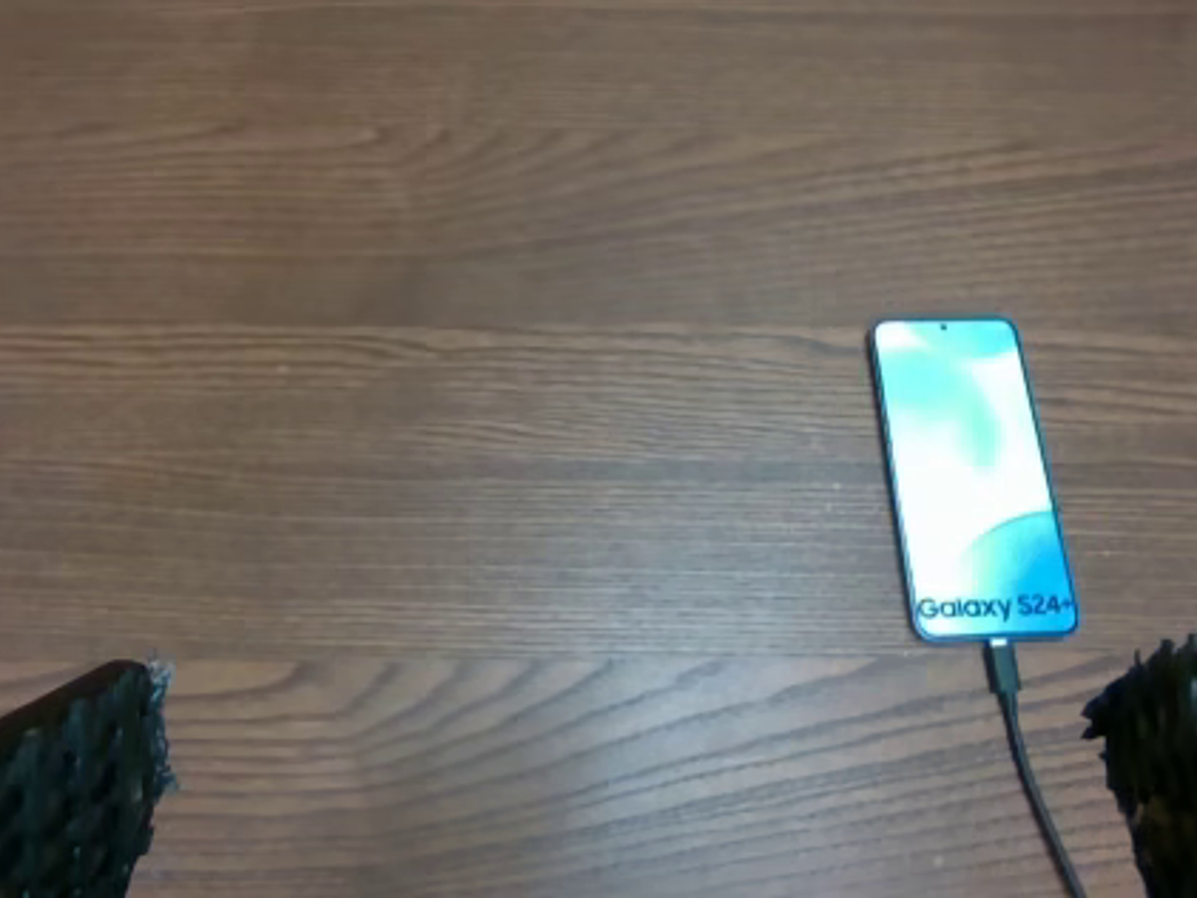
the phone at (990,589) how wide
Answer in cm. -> 7.7 centimetres
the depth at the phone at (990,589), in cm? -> 41.9 centimetres
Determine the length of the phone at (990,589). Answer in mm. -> 157 millimetres
